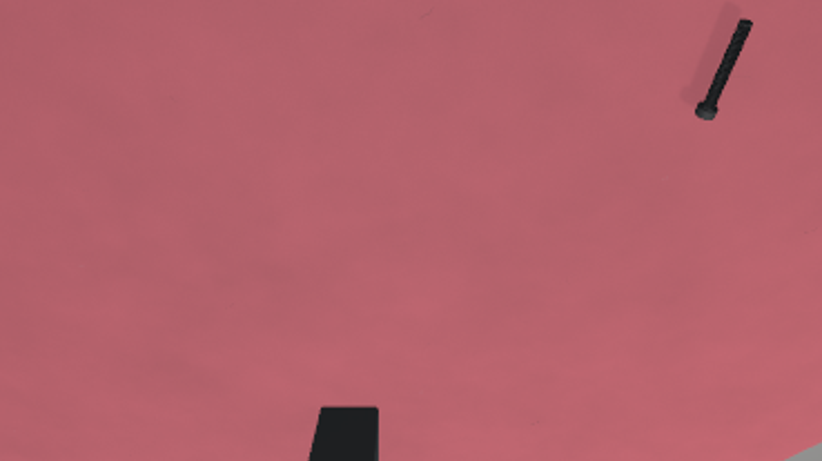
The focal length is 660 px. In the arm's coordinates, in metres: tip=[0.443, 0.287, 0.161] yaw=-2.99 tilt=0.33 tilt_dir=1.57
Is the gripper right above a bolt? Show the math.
Bolt: at (725, 70)
Where the gripper would land: (549, 44)
Offset right in the picture ≈ 0.051 m
Offset up in the picture ≈ -0.004 m
Picture right, in the arm's axes = (cos(yaw), sin(yaw)) = (cos(-2.99), sin(-2.99)) = (-0.989, -0.151)
Picture up, in the arm's axes = (-sin(yaw), cos(yaw)) = (0.151, -0.989)
Move = offset right × picture right + offset up × picture up = 0.051 × (-0.989, -0.151) + (-0.004) × (0.151, -0.989) = (-0.051, -0.004) m
Target = tip + move = (0.443, 0.287) + (-0.051, -0.004) = (0.392, 0.283) m
Length of the move = √((-0.051)² + (-0.004)²) = 0.051 m
Lined up (within 0.02 m)? 0.051 ≥ 0.02, so no
